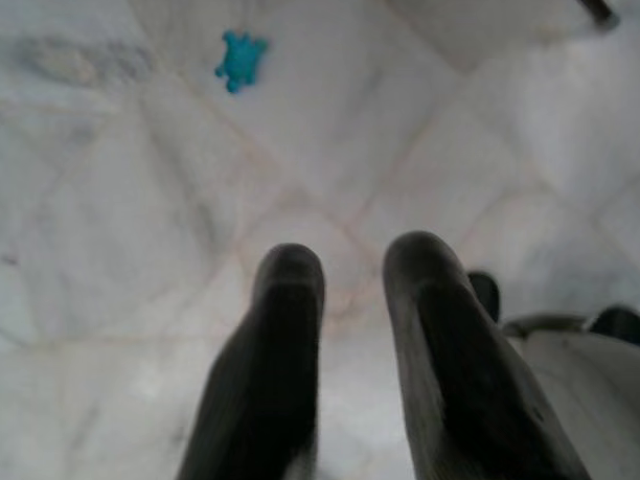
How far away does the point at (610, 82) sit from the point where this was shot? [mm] I'd estimate 600 millimetres.
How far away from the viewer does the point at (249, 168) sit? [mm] Approximately 672 millimetres.
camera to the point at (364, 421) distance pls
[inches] Looks like 26.3 inches.
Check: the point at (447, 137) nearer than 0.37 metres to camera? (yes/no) no
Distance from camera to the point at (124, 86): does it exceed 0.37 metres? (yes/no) yes
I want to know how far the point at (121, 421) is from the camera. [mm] The depth is 735 millimetres.
